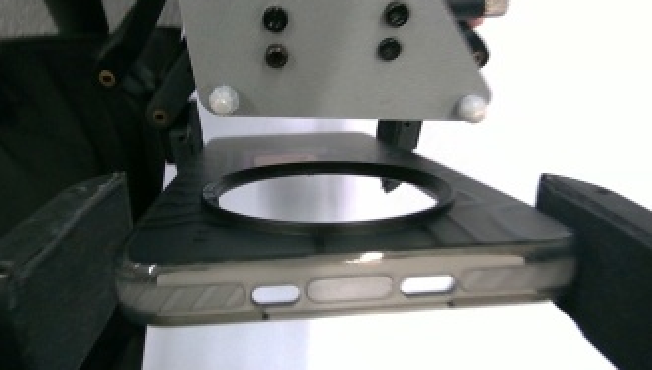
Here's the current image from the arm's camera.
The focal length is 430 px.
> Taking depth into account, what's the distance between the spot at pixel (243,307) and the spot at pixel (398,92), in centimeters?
Best guess: 7.2 centimeters.
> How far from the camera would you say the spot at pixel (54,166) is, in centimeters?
Roughly 26.2 centimeters.
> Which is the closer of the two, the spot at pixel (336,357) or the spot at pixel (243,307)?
Looks like the spot at pixel (243,307).
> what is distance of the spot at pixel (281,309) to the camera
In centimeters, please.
Its depth is about 6.4 centimeters.
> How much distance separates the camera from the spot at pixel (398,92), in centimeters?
11.3 centimeters or so.
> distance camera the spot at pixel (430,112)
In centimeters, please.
Somewhere near 11.7 centimeters.
